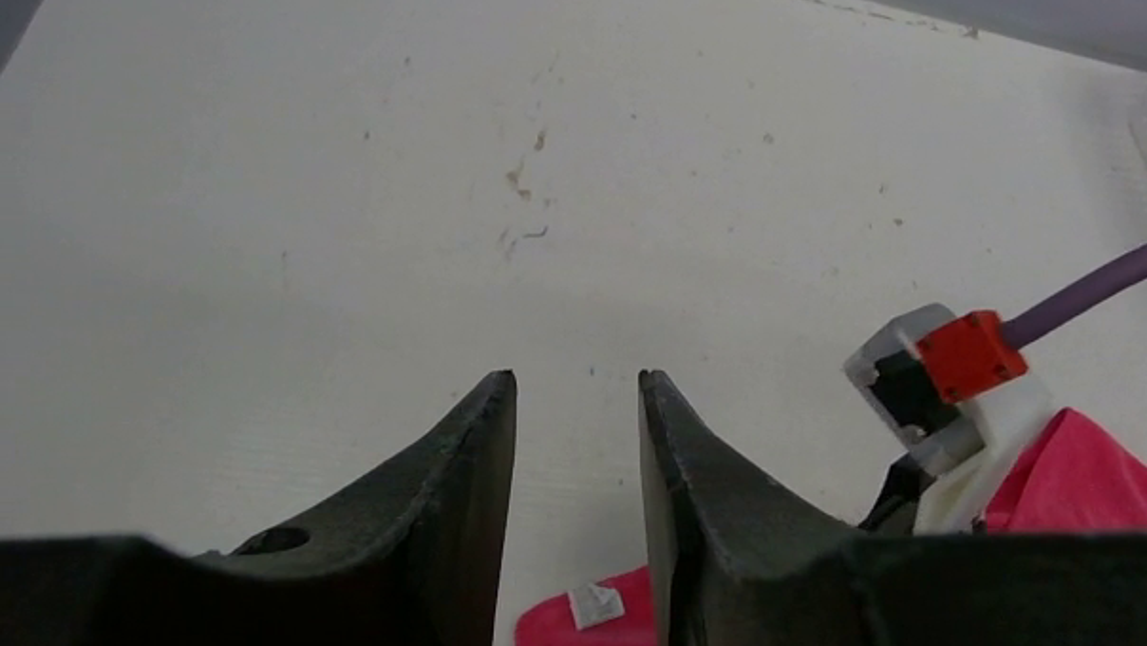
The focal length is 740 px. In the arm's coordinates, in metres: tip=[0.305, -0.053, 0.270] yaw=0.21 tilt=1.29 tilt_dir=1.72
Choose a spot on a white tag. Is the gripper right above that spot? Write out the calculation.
White tag: at (597, 605)
Spot straight below the gripper: (492, 522)
Error right in the picture ≈ 0.055 m
Error up in the picture ≈ -0.038 m
Picture right, in the arm's axes = (cos(yaw), sin(yaw)) = (cos(0.21), sin(0.21)) = (0.978, 0.208)
Picture up, in the arm's axes = (-sin(yaw), cos(yaw)) = (-0.208, 0.978)
Move = error right * picture right + error up * picture up = 0.055 * (0.978, 0.208) + (-0.038) * (-0.208, 0.978) = (0.062, -0.026) m
Target = tip + move = (0.305, -0.053) + (0.062, -0.026) = (0.367, -0.079) m
Length of the move = sqrt(0.062^2 + (-0.026)^2) = 0.067 m
Lined up (within 0.02 m)? 0.067 >= 0.02, so no
